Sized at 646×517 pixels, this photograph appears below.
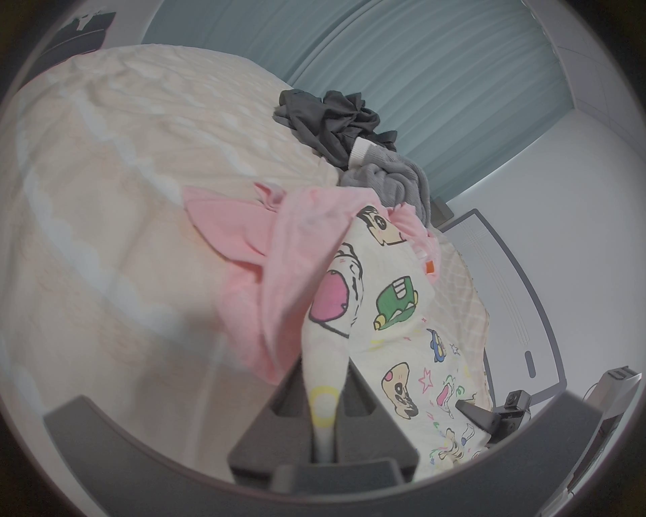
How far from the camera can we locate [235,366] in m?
0.08

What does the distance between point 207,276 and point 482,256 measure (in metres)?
1.54

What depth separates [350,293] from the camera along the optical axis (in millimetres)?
76

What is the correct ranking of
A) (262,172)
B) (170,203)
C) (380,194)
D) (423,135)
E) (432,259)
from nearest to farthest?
(170,203) → (262,172) → (432,259) → (380,194) → (423,135)

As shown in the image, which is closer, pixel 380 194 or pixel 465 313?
pixel 380 194

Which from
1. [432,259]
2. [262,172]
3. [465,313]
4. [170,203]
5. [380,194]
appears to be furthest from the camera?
[465,313]

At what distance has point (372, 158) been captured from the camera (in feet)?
0.83

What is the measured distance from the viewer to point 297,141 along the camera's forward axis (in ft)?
1.00

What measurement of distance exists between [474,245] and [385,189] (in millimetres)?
1373

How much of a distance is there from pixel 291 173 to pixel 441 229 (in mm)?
1647

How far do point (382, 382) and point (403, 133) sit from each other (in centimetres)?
156.4

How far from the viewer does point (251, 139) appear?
0.20m

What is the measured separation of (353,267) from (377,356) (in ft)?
0.23

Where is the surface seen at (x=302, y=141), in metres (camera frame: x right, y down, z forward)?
(-0.039, -0.239, 0.315)

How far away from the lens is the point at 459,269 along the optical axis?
0.77 m

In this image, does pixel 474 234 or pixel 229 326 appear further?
pixel 474 234

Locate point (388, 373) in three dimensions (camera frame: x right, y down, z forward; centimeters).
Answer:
(4.8, 8.2, 10.7)

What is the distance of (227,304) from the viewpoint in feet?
0.29

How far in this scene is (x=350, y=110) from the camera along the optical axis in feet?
1.01

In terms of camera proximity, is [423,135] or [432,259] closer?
[432,259]

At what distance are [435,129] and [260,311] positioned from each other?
5.470ft

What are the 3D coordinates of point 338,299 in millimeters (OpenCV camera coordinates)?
(7, 17, 72)

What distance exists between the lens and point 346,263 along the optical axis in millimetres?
85
